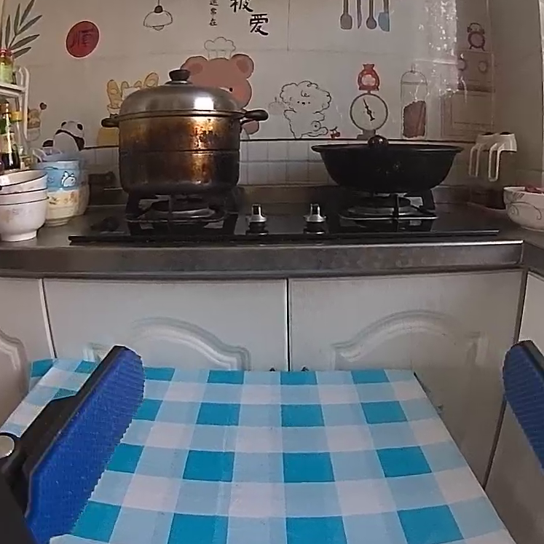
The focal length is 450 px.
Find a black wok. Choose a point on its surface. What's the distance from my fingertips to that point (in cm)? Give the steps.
Where the fingertips would meet: pixel (331, 347), depth ≈ 12.9 cm
Black wok: pixel (386, 164), depth ≈ 82.1 cm
Ahead = object depth - fingertip depth = 82.1 - 12.9 = 69.2 cm
Right of the fingertips ≈ 10.6 cm
Down from the fingertips ≈ -14.6 cm
Straight-line distance = sqrt(ahead^2 + right^2 + down^2) = sqrt(69.2^2 + 10.6^2 + (-14.6)^2) = 71.5 cm
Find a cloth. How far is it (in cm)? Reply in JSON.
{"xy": [295, 506], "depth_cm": 39.2}
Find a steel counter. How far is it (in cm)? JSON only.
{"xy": [193, 255], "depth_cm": 62.6}
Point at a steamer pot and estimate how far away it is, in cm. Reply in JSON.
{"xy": [181, 138], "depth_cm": 77.2}
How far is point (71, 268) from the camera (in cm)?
60.4
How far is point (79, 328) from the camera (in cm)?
64.3
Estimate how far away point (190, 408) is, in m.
0.56
